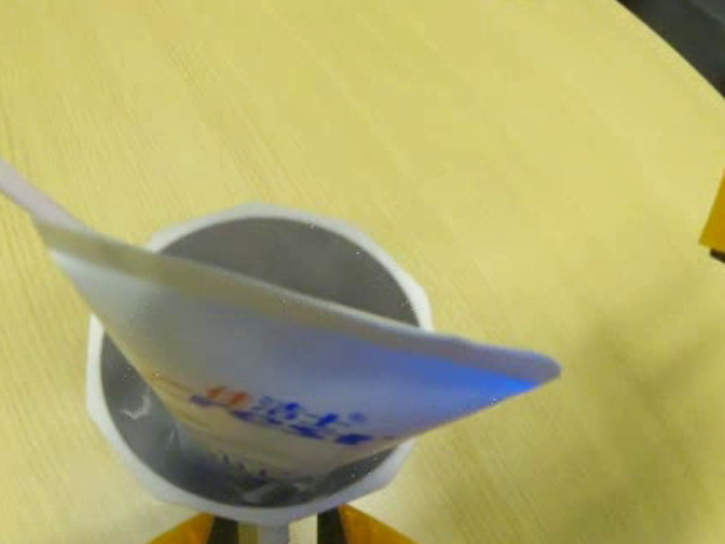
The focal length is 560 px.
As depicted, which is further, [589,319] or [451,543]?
[589,319]

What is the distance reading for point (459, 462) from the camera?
18.7cm

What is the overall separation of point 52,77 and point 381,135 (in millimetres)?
163

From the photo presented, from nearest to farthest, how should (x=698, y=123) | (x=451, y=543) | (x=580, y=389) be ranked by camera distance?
(x=451, y=543), (x=580, y=389), (x=698, y=123)

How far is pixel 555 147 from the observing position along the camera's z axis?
10.60 inches

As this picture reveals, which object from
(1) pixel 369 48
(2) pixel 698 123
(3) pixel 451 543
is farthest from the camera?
(2) pixel 698 123

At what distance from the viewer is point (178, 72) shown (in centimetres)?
23.3

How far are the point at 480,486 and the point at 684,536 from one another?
0.126 m

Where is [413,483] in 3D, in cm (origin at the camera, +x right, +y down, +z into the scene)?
(2.1, 8.4, 18.0)

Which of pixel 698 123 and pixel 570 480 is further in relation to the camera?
pixel 698 123

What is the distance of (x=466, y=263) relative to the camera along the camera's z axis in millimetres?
223

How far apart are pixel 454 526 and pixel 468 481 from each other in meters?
0.019

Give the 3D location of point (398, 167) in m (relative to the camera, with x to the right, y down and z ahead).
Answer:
(0.017, -0.051, 0.235)

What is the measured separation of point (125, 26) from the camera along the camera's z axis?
24.3cm

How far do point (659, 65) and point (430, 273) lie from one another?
31.9 cm

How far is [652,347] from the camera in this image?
23.4 cm

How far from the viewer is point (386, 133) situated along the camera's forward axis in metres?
0.242

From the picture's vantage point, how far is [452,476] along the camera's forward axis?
18.4 centimetres

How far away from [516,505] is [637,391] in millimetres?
85

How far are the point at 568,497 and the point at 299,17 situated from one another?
0.293 m

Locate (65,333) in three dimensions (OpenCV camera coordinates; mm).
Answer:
(-106, 25, 174)

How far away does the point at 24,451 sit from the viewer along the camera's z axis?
0.152 m
